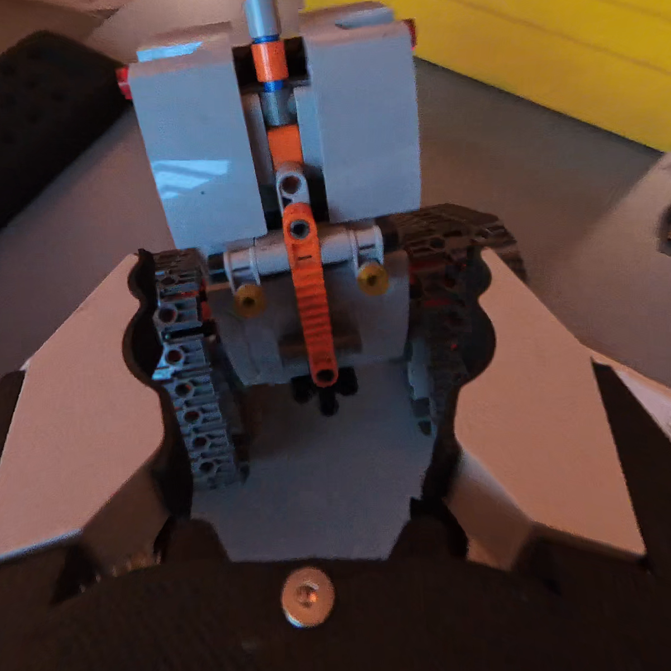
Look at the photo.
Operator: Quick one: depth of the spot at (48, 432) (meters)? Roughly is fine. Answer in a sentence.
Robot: From where the picture was taken, the spot at (48, 432) is about 0.07 m away.
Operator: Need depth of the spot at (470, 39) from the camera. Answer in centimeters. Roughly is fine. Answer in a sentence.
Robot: In camera coordinates, the spot at (470, 39) has a depth of 26 cm.
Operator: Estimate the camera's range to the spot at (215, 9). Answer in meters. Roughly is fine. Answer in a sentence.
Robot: Along the camera's viewing axis, the spot at (215, 9) is 0.32 m out.
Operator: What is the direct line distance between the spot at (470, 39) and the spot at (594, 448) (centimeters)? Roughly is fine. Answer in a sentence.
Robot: Measured point to point, the spot at (470, 39) and the spot at (594, 448) are 28 cm apart.
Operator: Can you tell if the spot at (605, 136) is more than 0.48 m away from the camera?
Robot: Nope
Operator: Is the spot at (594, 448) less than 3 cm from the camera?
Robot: Nope
